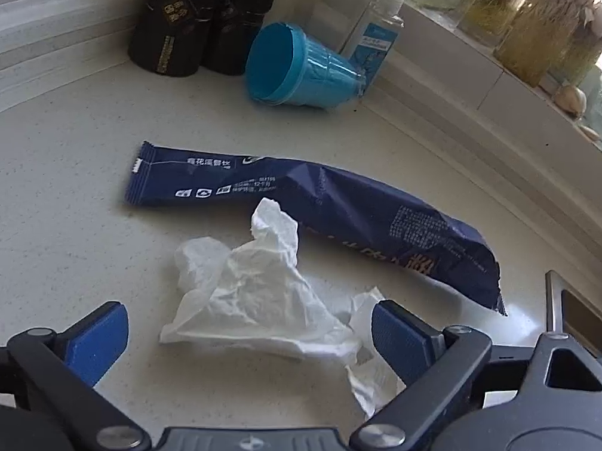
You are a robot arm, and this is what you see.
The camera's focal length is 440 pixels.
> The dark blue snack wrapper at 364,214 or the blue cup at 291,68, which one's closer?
the dark blue snack wrapper
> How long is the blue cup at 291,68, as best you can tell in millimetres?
~93mm
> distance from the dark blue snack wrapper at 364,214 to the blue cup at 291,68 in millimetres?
~133mm
